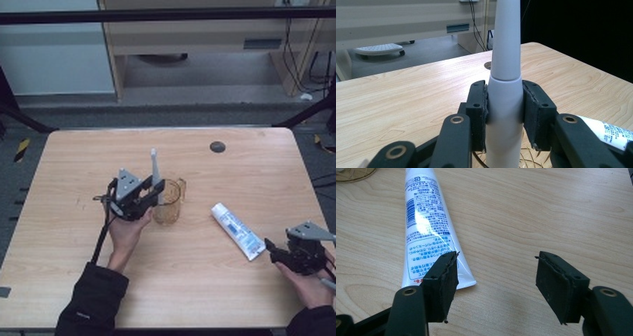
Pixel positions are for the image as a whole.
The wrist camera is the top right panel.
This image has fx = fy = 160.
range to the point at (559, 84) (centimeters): 36
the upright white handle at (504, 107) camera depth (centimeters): 9
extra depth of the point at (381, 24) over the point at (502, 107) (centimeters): 99
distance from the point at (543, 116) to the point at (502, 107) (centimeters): 2
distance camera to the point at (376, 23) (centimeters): 106
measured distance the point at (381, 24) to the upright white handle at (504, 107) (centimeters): 128
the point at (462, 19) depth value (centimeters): 138
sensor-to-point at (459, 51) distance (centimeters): 183
